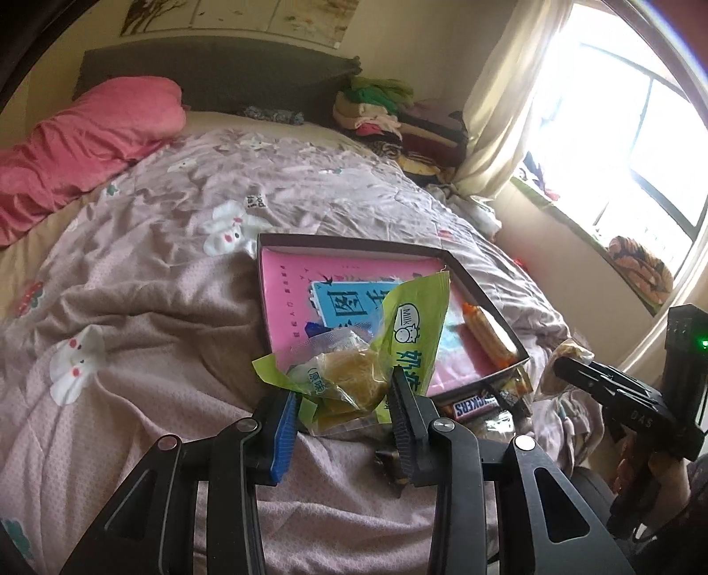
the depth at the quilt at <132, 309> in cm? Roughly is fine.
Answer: 19
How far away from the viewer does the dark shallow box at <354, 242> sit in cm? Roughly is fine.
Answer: 37
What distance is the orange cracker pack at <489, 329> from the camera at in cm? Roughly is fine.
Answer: 31
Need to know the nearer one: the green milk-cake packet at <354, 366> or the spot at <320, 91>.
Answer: green milk-cake packet at <354, 366>
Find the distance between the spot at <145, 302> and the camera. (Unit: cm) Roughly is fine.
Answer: 19
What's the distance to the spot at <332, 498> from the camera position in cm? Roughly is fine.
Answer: 15
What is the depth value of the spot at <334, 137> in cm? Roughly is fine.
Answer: 135
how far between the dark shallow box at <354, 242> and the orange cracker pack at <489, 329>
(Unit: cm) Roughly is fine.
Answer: 21
